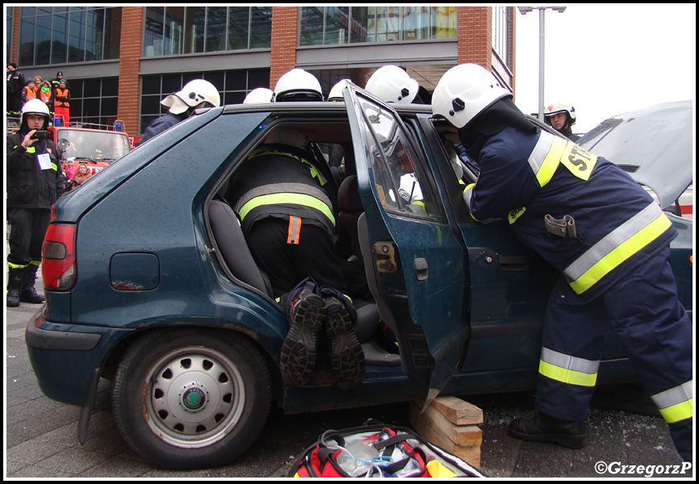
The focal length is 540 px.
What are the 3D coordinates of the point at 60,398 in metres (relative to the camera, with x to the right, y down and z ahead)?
(-1.23, 0.67, 2.30)

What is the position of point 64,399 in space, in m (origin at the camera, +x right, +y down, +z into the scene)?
(-1.21, 0.67, 2.29)

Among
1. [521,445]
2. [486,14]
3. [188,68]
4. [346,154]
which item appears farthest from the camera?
[188,68]

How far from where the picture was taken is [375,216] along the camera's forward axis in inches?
80.1

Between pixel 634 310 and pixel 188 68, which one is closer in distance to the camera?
pixel 634 310

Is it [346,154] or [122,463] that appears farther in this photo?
[346,154]

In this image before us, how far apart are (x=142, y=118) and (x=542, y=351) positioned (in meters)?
18.2

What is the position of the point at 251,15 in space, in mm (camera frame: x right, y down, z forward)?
(-2990, -6904, 16438)

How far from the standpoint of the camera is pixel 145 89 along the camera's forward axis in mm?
18047

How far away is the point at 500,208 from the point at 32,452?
2.46 m

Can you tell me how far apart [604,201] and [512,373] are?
0.94m

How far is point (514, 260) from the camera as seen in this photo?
103 inches

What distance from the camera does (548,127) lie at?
116 inches

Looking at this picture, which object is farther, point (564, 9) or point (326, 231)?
point (564, 9)

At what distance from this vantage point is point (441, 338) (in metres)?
2.28

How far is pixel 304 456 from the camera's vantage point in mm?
2002

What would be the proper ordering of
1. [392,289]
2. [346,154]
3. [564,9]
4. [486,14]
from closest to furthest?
[392,289] < [346,154] < [564,9] < [486,14]

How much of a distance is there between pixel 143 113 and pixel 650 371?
18.5 meters

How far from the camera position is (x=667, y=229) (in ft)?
8.21

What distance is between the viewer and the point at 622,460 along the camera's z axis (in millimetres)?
2523

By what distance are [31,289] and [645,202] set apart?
6.08 meters

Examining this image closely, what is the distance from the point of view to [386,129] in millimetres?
2506

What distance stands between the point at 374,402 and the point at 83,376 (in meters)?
1.28
